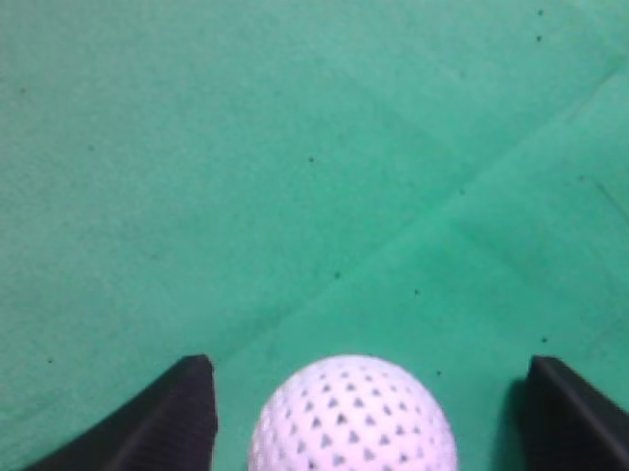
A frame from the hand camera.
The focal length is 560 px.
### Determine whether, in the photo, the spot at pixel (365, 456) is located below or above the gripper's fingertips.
below

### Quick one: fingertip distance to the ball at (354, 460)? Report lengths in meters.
approx 0.027 meters

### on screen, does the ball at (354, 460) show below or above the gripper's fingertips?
below

